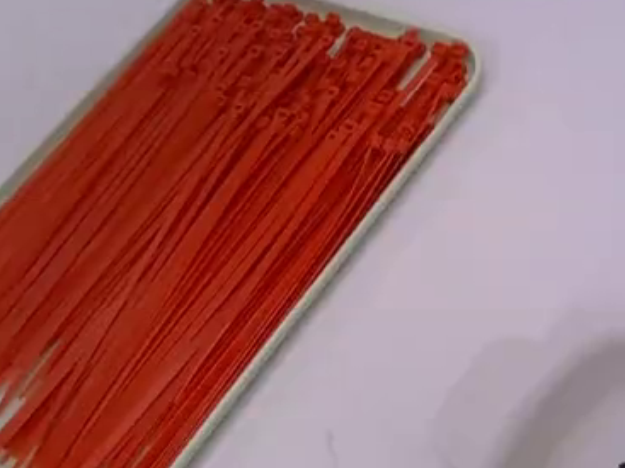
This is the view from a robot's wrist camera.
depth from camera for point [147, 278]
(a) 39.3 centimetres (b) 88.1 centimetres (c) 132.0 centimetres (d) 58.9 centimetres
(a) 39.3 centimetres
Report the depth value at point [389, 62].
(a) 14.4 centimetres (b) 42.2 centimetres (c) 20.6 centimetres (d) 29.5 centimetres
(b) 42.2 centimetres
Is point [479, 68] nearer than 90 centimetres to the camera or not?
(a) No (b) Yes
(b) Yes
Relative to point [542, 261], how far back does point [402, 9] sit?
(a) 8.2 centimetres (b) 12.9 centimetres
(b) 12.9 centimetres
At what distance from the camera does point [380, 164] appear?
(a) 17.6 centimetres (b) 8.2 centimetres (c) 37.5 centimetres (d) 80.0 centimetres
(c) 37.5 centimetres
